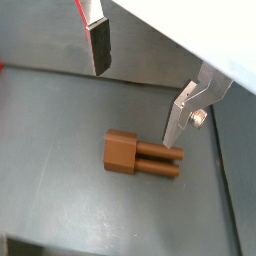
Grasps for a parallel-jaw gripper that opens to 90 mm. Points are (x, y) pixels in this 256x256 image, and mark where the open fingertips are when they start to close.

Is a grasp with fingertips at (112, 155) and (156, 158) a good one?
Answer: No

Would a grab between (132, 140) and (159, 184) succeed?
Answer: No

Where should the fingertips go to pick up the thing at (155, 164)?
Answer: [[131, 185], [137, 132]]

